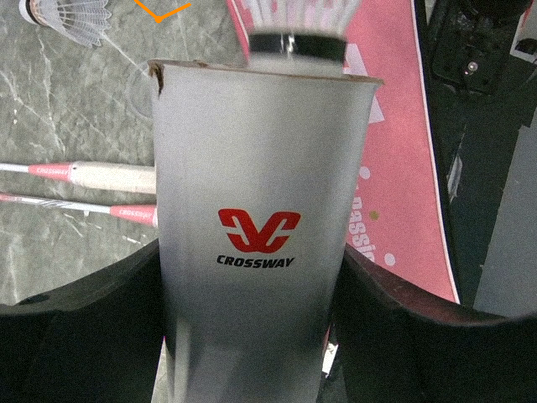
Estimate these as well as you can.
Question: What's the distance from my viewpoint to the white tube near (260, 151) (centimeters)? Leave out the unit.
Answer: 7.5

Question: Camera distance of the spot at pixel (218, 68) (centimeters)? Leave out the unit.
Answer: 7.0

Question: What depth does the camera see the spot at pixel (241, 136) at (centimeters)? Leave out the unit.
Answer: 7.4

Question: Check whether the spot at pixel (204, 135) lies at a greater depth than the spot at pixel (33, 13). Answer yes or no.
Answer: No.

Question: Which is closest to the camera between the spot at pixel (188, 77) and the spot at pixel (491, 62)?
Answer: spot at pixel (188, 77)

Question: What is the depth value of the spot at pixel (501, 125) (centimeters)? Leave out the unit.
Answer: 32.3

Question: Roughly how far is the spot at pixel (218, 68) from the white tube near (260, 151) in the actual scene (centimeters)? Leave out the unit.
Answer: 2.0

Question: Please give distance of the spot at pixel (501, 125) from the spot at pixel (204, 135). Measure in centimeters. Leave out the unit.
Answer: 35.5

